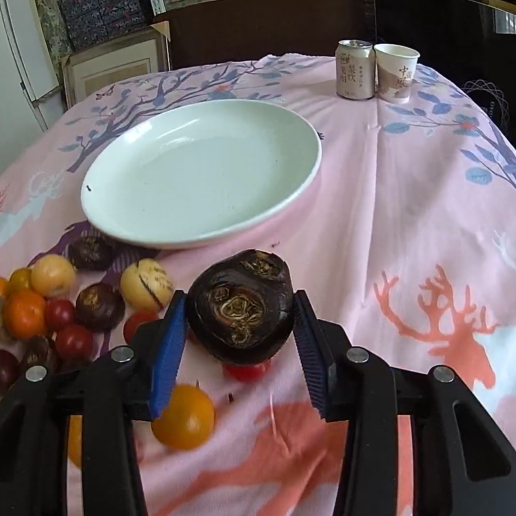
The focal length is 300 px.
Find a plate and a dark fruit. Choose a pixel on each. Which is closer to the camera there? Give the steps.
Plate: pixel (200, 173), depth ~ 32.5 cm
Dark fruit: pixel (240, 302), depth ~ 11.0 cm
Depths: 11.0 < 32.5
Closer: dark fruit
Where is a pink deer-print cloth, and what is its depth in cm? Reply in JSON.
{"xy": [424, 239], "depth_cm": 21.4}
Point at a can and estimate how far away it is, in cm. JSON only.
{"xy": [354, 57], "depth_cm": 37.5}
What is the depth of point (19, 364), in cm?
17.2
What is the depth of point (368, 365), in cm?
6.7
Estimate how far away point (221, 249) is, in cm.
24.9
